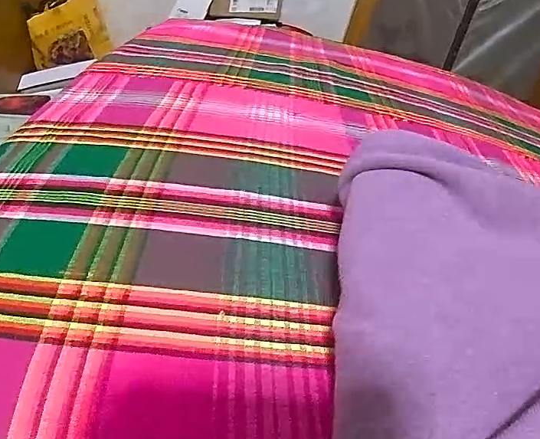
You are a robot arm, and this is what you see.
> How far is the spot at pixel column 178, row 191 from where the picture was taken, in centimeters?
Approx. 23.0 centimeters.
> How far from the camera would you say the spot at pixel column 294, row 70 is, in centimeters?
Approx. 45.5 centimeters.
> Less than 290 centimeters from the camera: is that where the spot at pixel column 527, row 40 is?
Yes.
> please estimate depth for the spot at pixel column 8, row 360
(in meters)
Approx. 0.134 meters.
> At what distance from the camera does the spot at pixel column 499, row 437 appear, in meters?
Approx. 0.123 meters.
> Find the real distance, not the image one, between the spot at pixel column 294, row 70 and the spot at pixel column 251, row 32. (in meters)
Approx. 0.170 meters.
